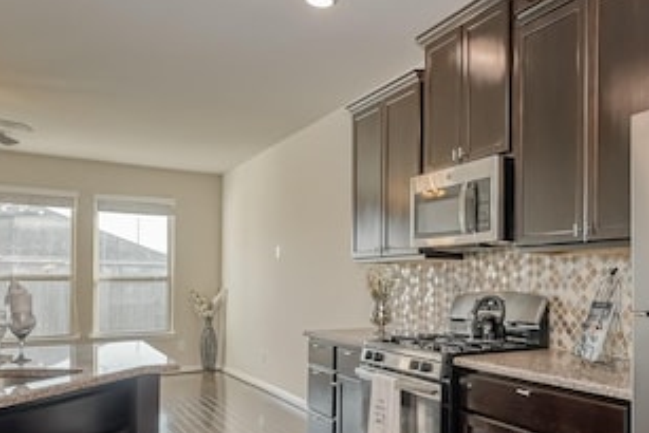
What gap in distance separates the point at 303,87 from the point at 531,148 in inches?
97.0

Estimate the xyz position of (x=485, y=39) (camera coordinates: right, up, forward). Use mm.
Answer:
(823, 890, 3062)

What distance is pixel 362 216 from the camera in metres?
4.40

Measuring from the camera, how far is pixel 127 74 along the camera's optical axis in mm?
4807

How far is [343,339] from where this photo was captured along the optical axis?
12.5 feet

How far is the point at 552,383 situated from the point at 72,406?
66.5 inches

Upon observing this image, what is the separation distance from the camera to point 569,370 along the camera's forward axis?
7.12 ft

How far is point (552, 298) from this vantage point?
2.94 metres

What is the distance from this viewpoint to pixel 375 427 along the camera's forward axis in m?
3.07

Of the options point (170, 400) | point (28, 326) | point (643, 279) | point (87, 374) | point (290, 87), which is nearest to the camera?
point (643, 279)

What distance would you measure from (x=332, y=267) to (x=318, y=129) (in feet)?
4.35

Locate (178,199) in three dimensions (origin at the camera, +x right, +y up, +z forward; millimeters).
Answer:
(-1850, 184, 8866)

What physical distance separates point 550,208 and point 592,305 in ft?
1.57

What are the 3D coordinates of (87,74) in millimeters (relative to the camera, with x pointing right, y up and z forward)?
(-1593, 969, 4886)

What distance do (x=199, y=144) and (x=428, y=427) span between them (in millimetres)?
5009

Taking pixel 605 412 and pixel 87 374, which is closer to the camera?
pixel 605 412

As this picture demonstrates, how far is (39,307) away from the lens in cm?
797

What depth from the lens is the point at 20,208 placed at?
8.03 meters

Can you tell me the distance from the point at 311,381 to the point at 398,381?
1.32 metres

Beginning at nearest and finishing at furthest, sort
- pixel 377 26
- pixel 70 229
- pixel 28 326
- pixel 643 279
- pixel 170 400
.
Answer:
pixel 643 279 < pixel 28 326 < pixel 377 26 < pixel 170 400 < pixel 70 229

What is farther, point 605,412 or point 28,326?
point 28,326

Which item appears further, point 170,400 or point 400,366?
point 170,400

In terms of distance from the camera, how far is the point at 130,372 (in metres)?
2.47
